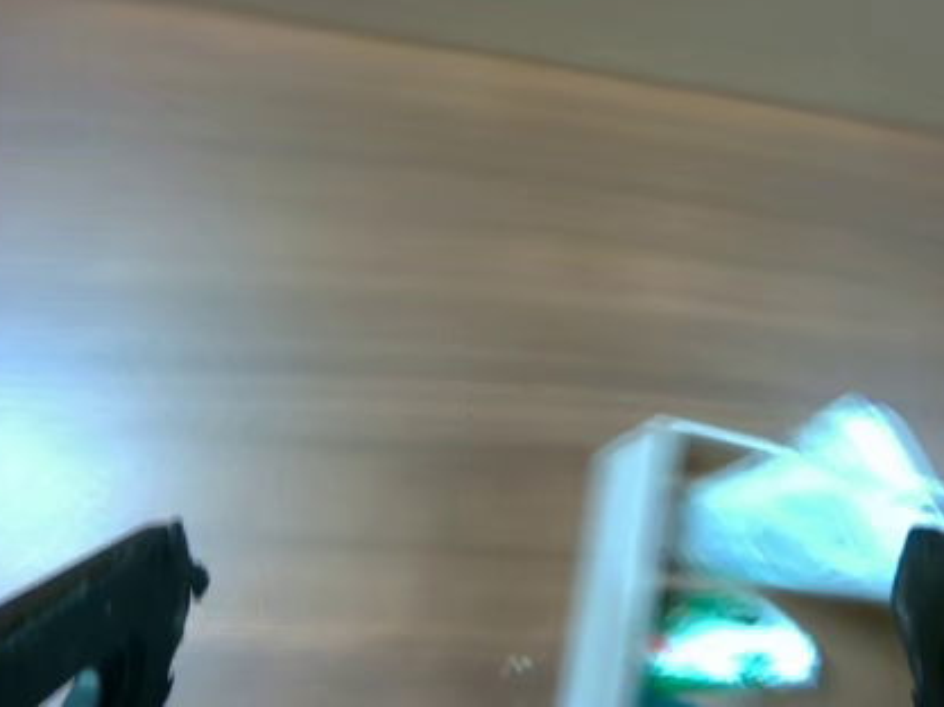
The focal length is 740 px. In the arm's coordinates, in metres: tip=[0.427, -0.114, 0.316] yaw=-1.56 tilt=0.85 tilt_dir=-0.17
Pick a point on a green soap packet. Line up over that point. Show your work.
Green soap packet: pixel (734, 646)
Spot straight below the gripper: (423, 585)
Gap right in the picture ≈ 0.152 m
Gap up in the picture ≈ -0.029 m
Picture right, in the arm's axes = (cos(yaw), sin(yaw)) = (cos(-1.56), sin(-1.56)) = (0.011, -1.000)
Picture up, in the arm's axes = (-sin(yaw), cos(yaw)) = (1.000, 0.011)
Move = gap right × picture right + gap up × picture up = 0.152 × (0.011, -1.000) + (-0.029) × (1.000, 0.011) = (-0.027, -0.152) m
Target = tip + move = (0.427, -0.114) + (-0.027, -0.152) = (0.400, -0.266) m
Length of the move = √((-0.027)² + (-0.152)²) = 0.154 m
Lined up before the move (within 0.02 m)? 0.154 ≥ 0.02, so no
